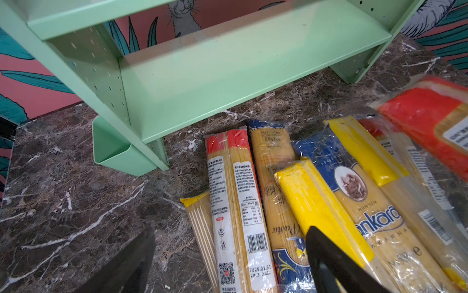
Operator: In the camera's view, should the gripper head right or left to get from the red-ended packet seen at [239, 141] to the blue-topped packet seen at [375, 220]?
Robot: Right.
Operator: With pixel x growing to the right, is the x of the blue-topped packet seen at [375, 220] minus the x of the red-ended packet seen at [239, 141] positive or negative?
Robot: Positive.
